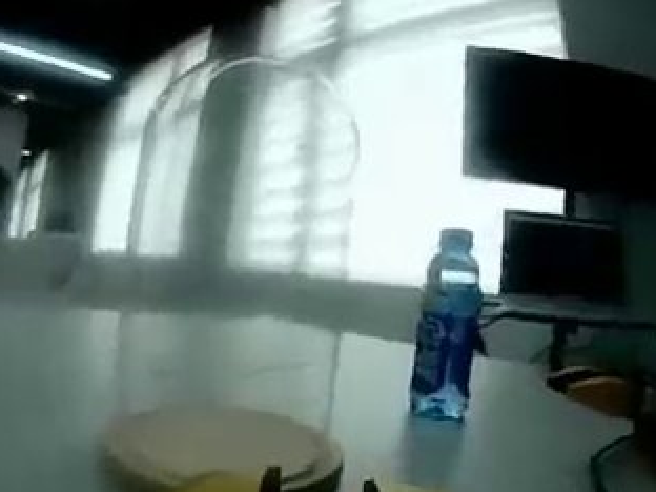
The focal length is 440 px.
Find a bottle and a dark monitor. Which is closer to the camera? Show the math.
Bottle: at (453, 297), depth ~ 46.7 cm
Dark monitor: at (583, 129), depth ~ 103.3 cm
Comparison: 46.7 < 103.3
Closer: bottle
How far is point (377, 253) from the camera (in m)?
1.85
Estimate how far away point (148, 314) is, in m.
0.26
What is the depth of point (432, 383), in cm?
47.1
